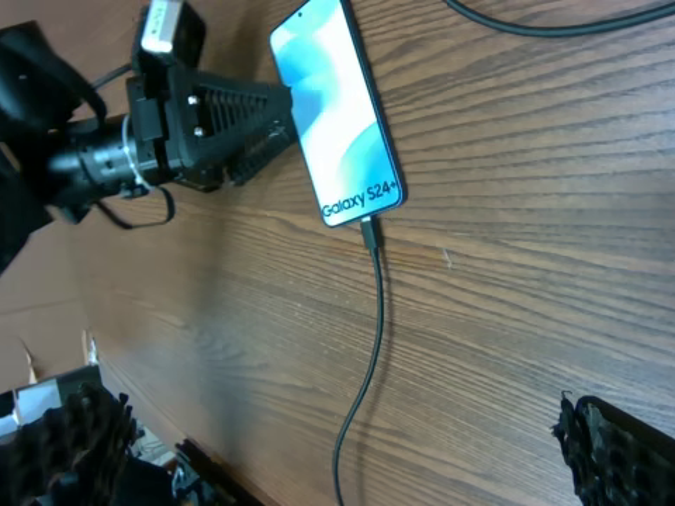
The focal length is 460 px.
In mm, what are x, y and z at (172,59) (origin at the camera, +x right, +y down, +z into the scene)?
(-118, -139, 328)

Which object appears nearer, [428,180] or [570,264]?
[570,264]

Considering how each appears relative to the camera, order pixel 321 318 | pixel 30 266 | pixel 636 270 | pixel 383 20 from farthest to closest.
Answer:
pixel 30 266
pixel 321 318
pixel 383 20
pixel 636 270

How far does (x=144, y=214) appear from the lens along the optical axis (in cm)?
63.4

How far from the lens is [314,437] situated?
0.446 metres

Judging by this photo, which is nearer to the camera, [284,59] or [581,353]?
[581,353]

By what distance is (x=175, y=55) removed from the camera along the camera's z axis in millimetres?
328

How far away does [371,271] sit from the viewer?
1.130ft

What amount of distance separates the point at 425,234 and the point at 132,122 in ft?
0.669

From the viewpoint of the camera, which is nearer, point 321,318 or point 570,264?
point 570,264

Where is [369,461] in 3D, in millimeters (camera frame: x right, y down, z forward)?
(28, 181, 394)

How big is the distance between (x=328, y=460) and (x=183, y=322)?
0.933ft

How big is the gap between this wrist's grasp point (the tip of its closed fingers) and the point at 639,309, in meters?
0.191

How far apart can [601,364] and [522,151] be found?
0.122 meters

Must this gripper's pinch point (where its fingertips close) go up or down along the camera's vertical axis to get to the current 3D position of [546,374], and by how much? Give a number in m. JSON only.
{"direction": "down", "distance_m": 0.036}

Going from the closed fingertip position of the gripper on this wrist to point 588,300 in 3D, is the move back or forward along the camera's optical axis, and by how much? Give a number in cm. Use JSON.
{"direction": "forward", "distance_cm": 14.0}

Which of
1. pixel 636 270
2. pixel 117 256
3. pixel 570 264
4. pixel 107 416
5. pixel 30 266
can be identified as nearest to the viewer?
pixel 107 416

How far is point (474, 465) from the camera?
31.1 centimetres

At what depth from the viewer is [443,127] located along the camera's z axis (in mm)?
276

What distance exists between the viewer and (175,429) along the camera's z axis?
0.725m

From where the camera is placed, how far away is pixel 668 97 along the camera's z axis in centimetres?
19.3

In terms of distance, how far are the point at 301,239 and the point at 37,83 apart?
216 mm

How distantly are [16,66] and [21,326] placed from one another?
81.3 centimetres

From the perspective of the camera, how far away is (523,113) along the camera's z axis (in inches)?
9.41

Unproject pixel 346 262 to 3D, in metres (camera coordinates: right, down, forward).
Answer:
(0.008, 0.007, 0.361)

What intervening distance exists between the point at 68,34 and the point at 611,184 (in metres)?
0.795

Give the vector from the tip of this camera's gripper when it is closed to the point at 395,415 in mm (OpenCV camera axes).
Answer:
(43, 93, 262)
